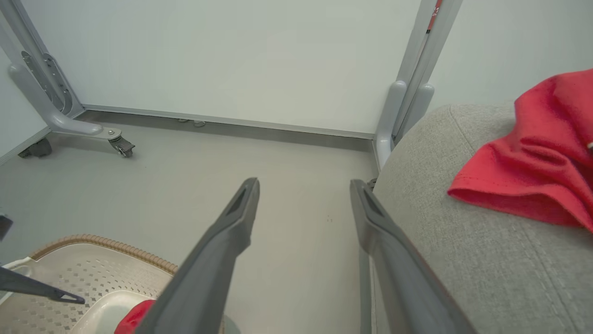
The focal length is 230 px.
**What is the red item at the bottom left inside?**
A light-coloured basket with holes.

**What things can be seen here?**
Red fabric, a grey padded surface, a basket, white panels, metal frame legs with casters, gripper fingers.

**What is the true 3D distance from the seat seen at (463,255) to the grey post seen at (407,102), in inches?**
19.6 inches.

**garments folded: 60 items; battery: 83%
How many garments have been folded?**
60 items

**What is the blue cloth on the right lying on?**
The cloth is red, not blue; it's on a grey padded surface.

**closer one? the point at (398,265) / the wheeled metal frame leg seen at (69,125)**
The point at (398,265).

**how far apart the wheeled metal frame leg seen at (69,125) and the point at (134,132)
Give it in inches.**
6.5 inches.

